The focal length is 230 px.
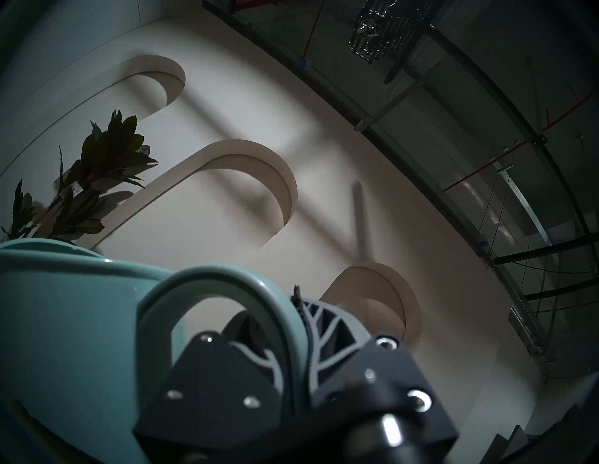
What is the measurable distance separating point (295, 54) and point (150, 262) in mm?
2341

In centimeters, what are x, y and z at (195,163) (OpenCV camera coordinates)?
(-74.6, -49.8, 163.7)

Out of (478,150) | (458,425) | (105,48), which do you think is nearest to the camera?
(458,425)

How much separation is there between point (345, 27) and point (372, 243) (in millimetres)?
3213

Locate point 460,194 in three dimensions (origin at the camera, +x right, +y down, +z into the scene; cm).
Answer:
(222.3, -48.9, 285.0)

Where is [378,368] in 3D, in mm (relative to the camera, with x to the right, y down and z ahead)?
(26, 43, 67)

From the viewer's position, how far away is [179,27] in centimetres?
194.6

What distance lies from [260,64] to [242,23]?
66.5 cm

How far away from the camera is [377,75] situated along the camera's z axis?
2.701 metres

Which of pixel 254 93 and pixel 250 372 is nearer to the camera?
pixel 250 372

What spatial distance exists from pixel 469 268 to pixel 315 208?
1.559 m

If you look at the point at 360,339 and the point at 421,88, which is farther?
the point at 421,88

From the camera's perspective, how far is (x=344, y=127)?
2023mm

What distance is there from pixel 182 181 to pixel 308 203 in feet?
3.122

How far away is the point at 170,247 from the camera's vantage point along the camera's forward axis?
1.471 m

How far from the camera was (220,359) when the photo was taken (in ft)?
0.227

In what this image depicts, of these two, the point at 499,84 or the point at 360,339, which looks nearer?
the point at 360,339

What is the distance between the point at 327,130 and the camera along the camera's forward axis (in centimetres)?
195.4

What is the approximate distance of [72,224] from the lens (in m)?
1.103

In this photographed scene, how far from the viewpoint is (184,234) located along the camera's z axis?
1524 millimetres

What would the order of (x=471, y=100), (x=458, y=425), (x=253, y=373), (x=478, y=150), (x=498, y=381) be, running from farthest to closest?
(x=478, y=150), (x=471, y=100), (x=498, y=381), (x=458, y=425), (x=253, y=373)

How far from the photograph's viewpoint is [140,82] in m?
1.807

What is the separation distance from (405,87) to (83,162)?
10.837ft
